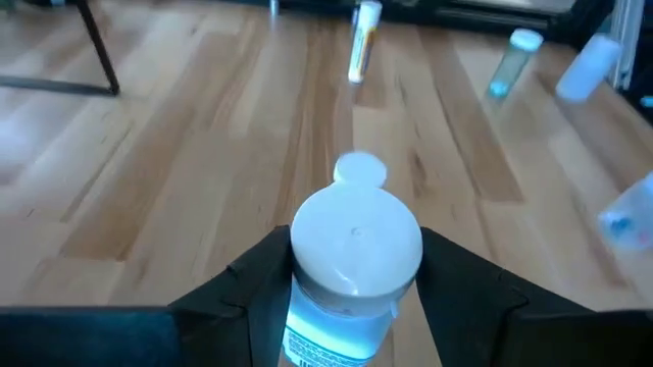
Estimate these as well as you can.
<question>How far away from the viewer does the white bottle seen at (590, 66) sit?</question>
<answer>13.1 inches, roughly.</answer>
<question>How wide should I open the fingers to get around the white bottle seen at (590, 66)?</question>
<answer>Maybe 1.4 inches.</answer>
<question>How much distance lies between the white cap seen at (526, 40) and the white bottle seen at (590, 66), point to point?</question>
<answer>3.4 inches or so.</answer>
